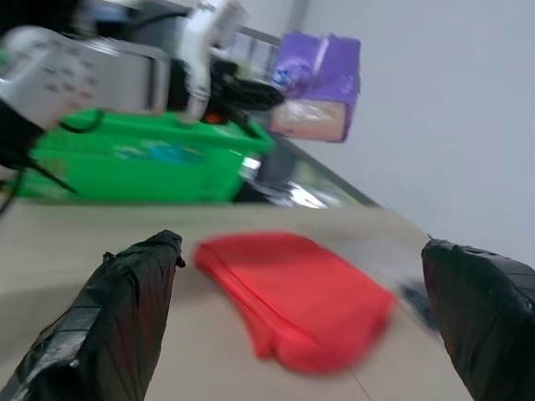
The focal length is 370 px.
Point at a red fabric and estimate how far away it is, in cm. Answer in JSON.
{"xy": [314, 313], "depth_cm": 38.0}
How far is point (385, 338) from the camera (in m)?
0.433
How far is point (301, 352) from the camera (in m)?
0.341
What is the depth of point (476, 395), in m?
0.075
